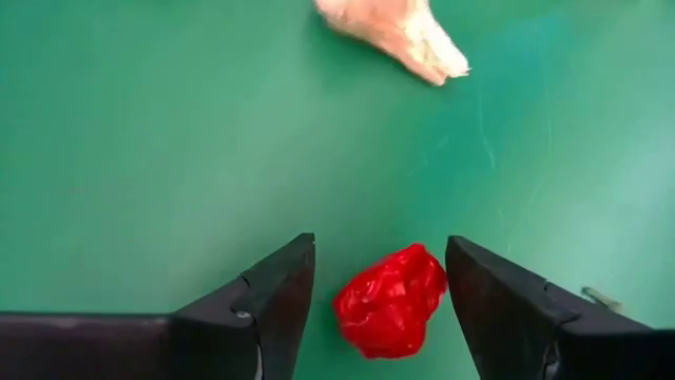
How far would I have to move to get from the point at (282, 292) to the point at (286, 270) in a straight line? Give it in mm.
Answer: around 6 mm
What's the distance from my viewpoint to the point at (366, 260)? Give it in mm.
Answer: around 118 mm
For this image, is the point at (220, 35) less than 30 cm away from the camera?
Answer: yes
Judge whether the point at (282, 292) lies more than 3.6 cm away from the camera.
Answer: yes
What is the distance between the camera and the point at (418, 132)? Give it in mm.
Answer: around 139 mm
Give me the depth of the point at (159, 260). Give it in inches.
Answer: around 4.0 in
